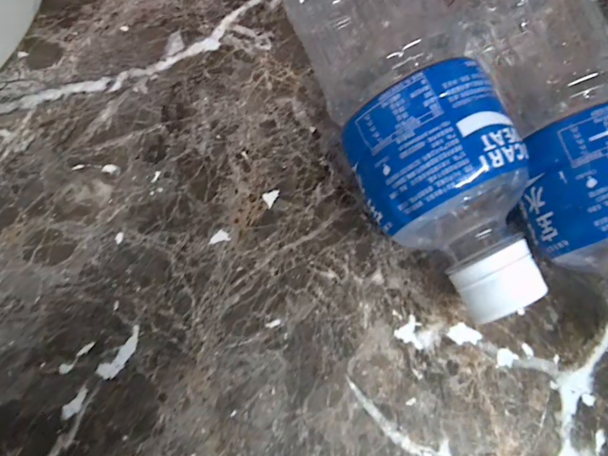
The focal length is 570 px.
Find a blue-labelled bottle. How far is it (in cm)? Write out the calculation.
Location: (429, 135)
Edge pixels: (347, 154), (492, 84)
Apparent span = √((492 − 347)² + (154 − 84)²) = 161 px
True span ≈ 6.1 cm
Distance = focal length × true span / apparent span = 570 × 6.1 / 161 = 21.6 cm
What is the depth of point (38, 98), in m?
0.250
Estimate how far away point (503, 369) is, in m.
0.244
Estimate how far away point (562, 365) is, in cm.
25.0
